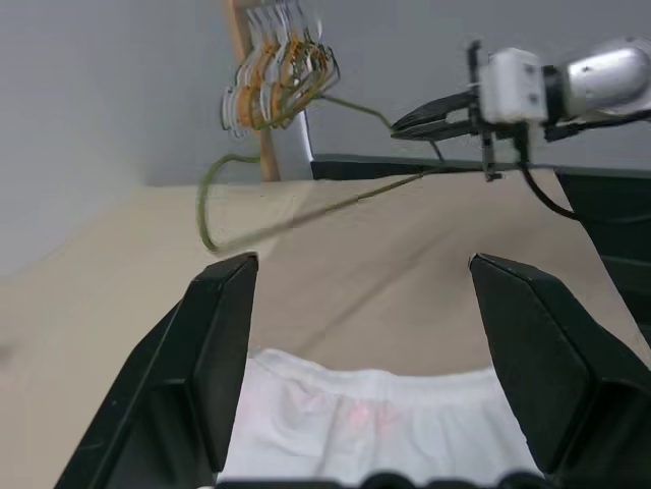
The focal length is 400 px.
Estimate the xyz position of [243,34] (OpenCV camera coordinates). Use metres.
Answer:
(-0.135, -0.357, 0.670)

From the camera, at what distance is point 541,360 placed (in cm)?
7.2

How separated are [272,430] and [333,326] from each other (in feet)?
0.43

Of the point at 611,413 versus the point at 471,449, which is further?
the point at 471,449

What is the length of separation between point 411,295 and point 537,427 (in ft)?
1.14

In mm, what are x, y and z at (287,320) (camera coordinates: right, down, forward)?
(-38, 75, 411)

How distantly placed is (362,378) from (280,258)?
24.2cm

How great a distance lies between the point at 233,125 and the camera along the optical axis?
626 mm

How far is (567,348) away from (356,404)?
9.96 inches

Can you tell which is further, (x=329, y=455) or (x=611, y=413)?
(x=329, y=455)

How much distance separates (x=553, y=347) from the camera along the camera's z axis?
6.9cm

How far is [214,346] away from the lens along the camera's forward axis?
0.07 metres

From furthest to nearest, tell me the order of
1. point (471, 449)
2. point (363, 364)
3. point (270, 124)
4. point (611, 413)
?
point (270, 124)
point (363, 364)
point (471, 449)
point (611, 413)

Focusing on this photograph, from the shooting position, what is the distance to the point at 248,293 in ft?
0.31

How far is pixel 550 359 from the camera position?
2.74 inches

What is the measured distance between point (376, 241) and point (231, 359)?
44.9 centimetres

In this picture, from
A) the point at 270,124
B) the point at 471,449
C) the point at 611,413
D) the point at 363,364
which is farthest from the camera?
the point at 270,124

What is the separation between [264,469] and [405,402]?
108 millimetres

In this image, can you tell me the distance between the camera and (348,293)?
0.43 meters

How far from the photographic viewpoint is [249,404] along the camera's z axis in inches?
11.72

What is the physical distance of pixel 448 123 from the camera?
1.057ft

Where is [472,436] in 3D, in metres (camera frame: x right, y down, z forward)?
(0.098, 0.126, 0.265)

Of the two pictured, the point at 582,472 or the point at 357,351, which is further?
the point at 357,351
